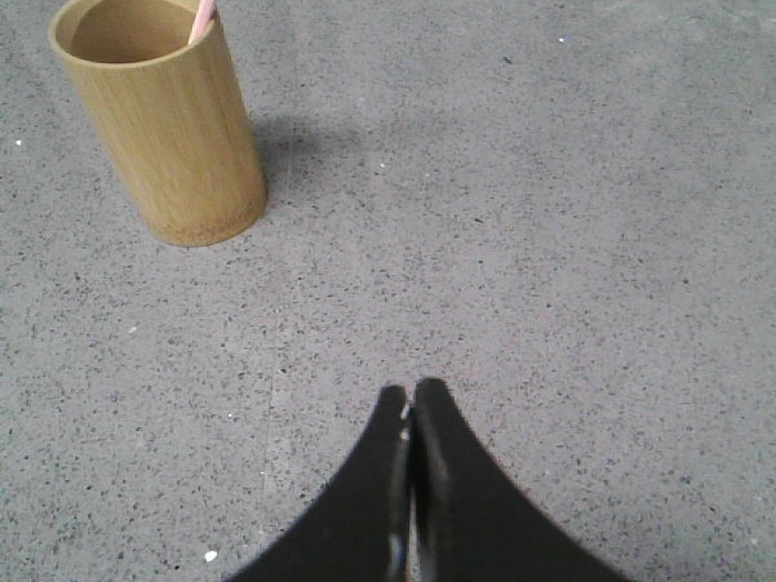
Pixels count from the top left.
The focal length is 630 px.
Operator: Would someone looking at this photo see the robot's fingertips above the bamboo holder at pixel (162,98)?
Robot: no
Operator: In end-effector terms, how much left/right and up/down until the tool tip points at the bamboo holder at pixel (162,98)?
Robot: left 4.8 inches; up 1.4 inches
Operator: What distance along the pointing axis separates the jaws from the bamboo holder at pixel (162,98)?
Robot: 8.3 inches
